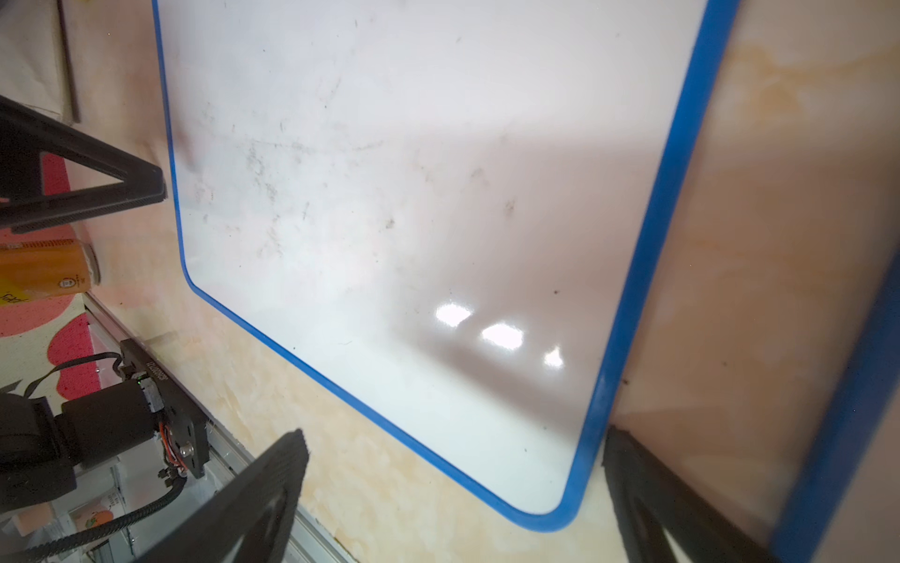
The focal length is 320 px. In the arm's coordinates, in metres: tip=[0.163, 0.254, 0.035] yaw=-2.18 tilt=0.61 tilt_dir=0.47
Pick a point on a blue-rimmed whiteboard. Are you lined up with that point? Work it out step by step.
Blue-rimmed whiteboard: pixel (429, 163)
Going straight down, the gripper lands at: (492, 405)
Offset right in the image ~ -0.027 m
Offset up in the image ~ 0.084 m
Image right, in the arm's axes = (cos(yaw), sin(yaw)) = (cos(-2.18), sin(-2.18)) = (-0.572, -0.820)
Image up, in the arm's axes = (-sin(yaw), cos(yaw)) = (0.820, -0.572)
Move = offset right * image right + offset up * image up = -0.027 * (-0.572, -0.820) + 0.084 * (0.820, -0.572) = (0.084, -0.026) m
Target = tip + move = (0.163, 0.254) + (0.084, -0.026) = (0.247, 0.228) m
Length of the move = sqrt(0.084**2 + (-0.026)**2) = 0.088 m
Lined up (within 0.02 m)? 0.088 >= 0.02, so no
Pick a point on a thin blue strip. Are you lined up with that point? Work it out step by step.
Thin blue strip: pixel (679, 141)
Going straight down, the gripper lands at: (492, 405)
Offset right in the image ~ 0.047 m
Offset up in the image ~ 0.084 m
Image right, in the arm's axes = (cos(yaw), sin(yaw)) = (cos(-2.18), sin(-2.18)) = (-0.572, -0.820)
Image up, in the arm's axes = (-sin(yaw), cos(yaw)) = (0.820, -0.572)
Move = offset right * image right + offset up * image up = 0.047 * (-0.572, -0.820) + 0.084 * (0.820, -0.572) = (0.042, -0.087) m
Target = tip + move = (0.163, 0.254) + (0.042, -0.087) = (0.205, 0.167) m
Length of the move = sqrt(0.042**2 + (-0.087)**2) = 0.097 m
Lined up (within 0.02 m)? 0.097 >= 0.02, so no
